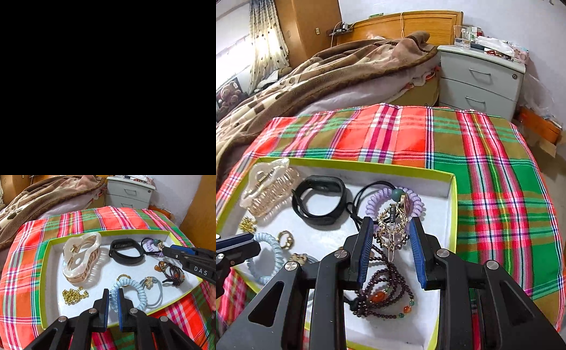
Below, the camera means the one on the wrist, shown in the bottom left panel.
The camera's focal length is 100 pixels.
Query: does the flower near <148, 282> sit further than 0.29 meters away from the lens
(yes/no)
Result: no
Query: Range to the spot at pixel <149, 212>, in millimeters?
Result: 334 millimeters
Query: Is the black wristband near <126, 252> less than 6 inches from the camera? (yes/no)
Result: no
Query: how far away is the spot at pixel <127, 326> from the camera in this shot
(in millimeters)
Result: 63 millimeters
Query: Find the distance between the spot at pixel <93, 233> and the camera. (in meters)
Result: 0.164 meters
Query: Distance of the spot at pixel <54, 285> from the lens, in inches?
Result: 5.5 inches
